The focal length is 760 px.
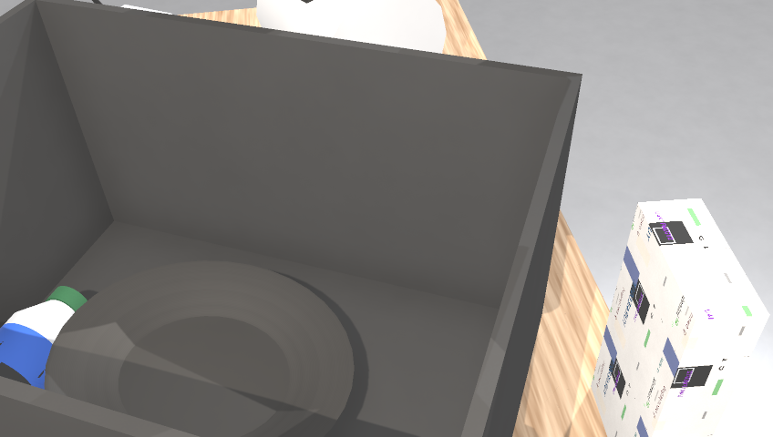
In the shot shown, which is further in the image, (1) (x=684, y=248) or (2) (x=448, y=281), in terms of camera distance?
(2) (x=448, y=281)

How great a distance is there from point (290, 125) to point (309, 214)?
85 mm

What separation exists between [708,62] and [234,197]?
1.766 metres

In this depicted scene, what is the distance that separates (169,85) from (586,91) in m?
1.548

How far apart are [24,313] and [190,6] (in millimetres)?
1977

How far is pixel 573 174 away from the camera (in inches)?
66.60

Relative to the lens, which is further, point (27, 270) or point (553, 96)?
point (27, 270)

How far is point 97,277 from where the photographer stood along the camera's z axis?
2.115ft

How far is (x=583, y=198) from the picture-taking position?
1.628m

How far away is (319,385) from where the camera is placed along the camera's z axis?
0.520 metres

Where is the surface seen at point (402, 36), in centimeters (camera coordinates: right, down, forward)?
(1.2, -13.7, 57.2)

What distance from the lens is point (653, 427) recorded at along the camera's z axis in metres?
0.435

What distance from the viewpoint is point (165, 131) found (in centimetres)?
59.9

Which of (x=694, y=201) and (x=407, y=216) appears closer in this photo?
(x=694, y=201)

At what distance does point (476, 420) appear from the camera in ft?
0.922

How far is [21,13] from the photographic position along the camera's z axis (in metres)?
0.543

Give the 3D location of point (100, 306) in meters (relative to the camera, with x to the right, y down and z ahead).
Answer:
(-0.204, 0.063, 0.541)

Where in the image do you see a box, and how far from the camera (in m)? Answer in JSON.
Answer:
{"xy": [675, 326], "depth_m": 0.393}
